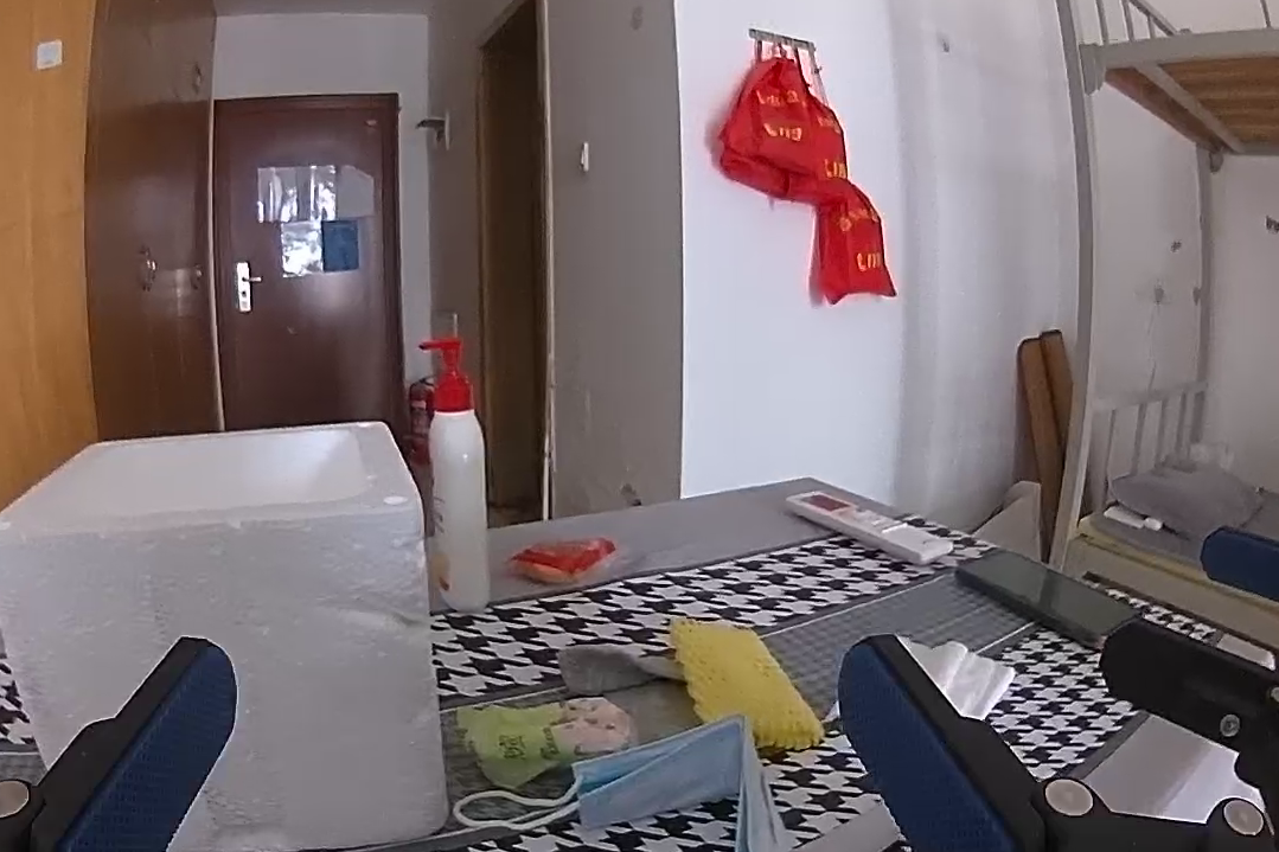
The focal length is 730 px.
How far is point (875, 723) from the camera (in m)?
0.092
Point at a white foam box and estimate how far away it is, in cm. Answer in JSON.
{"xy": [282, 543], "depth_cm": 24.9}
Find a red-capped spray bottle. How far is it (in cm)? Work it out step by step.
Position in the image: (460, 494)
Edge pixels: (450, 337), (462, 609)
Size in the image = sqrt((462 - 450)^2 + (609 - 337)^2) = 272 px
Real size: about 19.9 cm
Depth = focal length * real size / size in the image = 730 * 19.9 / 272 = 53.4 cm
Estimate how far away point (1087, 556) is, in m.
1.253
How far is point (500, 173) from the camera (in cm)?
288.7
